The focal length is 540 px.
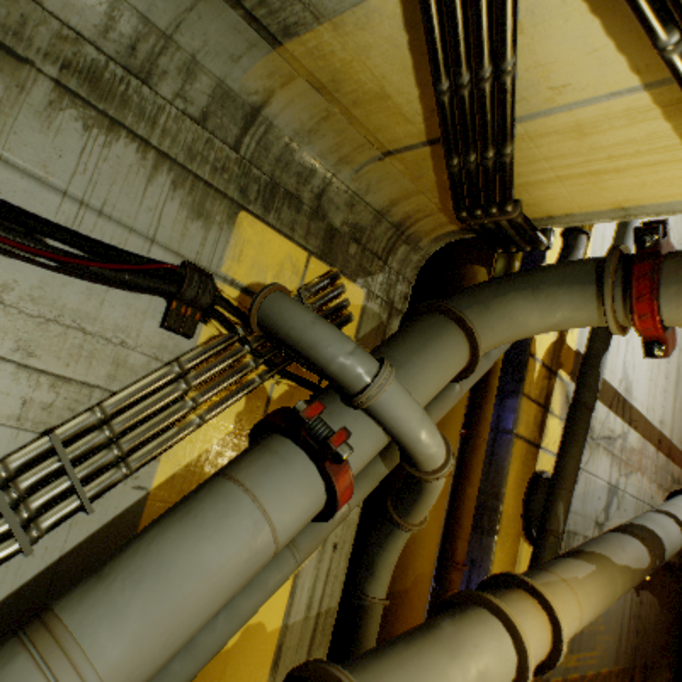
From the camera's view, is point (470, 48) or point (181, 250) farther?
point (181, 250)

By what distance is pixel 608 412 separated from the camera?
863cm

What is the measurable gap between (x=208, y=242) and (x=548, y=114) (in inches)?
77.1

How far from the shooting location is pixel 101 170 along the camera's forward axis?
8.47 feet

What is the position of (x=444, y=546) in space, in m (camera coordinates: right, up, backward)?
(0.99, -2.02, -5.59)

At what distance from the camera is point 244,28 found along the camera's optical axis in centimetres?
276

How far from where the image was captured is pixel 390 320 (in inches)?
176

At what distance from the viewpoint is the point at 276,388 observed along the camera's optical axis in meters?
3.54

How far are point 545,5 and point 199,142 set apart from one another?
5.93 feet

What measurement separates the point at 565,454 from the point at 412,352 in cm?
371

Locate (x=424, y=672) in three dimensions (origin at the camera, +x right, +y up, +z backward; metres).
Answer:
(0.40, -1.68, -2.88)

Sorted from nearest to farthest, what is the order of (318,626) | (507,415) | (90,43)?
(90,43)
(318,626)
(507,415)

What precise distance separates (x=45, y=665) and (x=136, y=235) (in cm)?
193

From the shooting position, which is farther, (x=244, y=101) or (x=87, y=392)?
(x=244, y=101)

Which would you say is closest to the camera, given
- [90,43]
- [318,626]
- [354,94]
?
[90,43]

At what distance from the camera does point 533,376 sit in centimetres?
658

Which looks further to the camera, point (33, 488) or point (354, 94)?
point (354, 94)

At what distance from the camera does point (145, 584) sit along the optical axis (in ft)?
7.06

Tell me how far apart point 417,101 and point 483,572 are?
4.85 m

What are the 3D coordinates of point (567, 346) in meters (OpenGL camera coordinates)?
(2.84, -0.05, -7.34)

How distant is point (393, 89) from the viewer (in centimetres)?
301

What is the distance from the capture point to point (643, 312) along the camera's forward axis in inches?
147

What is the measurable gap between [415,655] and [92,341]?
91.8 inches
